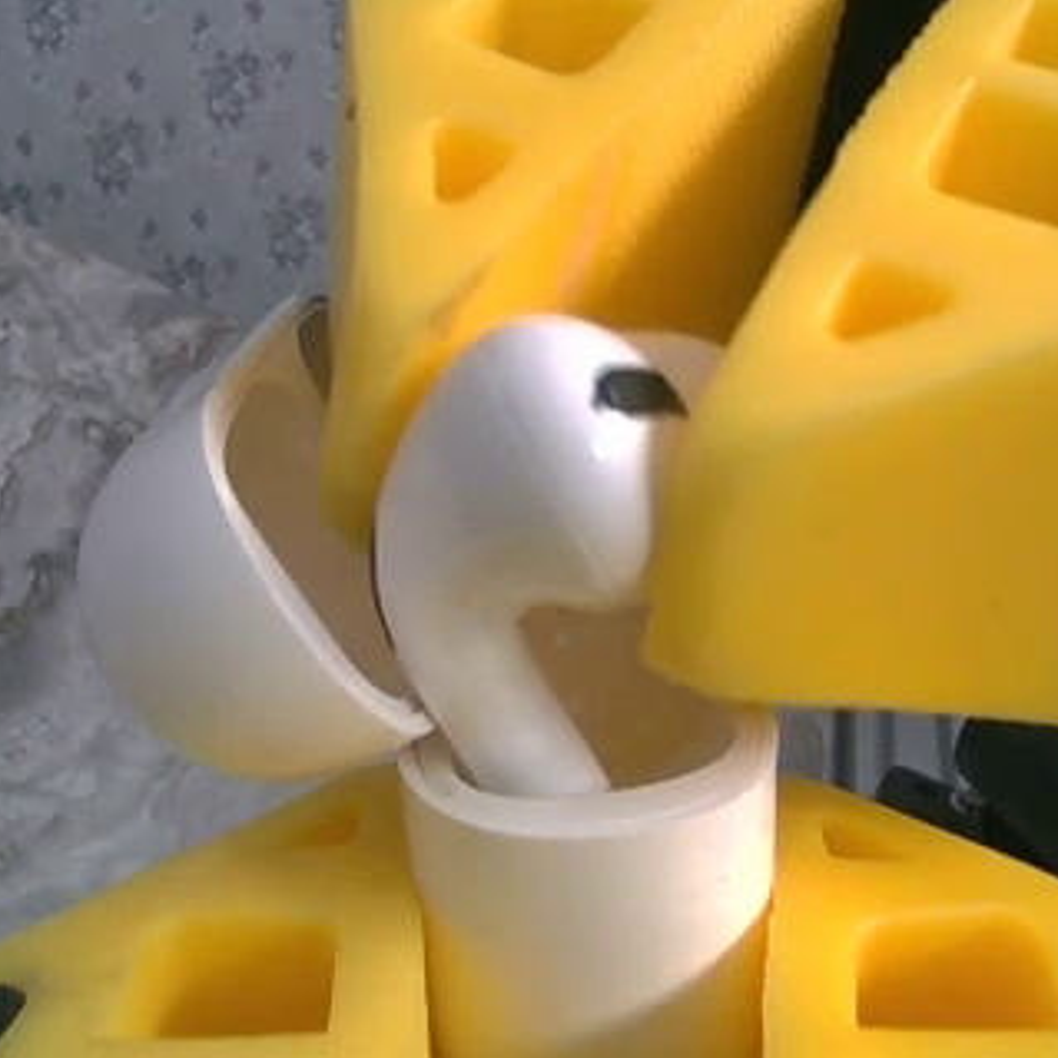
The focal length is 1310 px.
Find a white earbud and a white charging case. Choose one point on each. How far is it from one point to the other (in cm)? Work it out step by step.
White earbud: at (512, 465), depth: about 5.8 cm
White charging case: at (582, 870), depth: about 6.4 cm
Offset in the image plane: about 2.0 cm
Depth offset = 6.4 - 5.8 = 0.6 cm
Total distance = sqrt(offset in the image plane^2 + depth offset^2) = sqrt(2.0^2 + 0.6^2) = 2.1 cm
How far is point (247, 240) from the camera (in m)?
0.77
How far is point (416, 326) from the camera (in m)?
0.06
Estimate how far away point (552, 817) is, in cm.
6.4
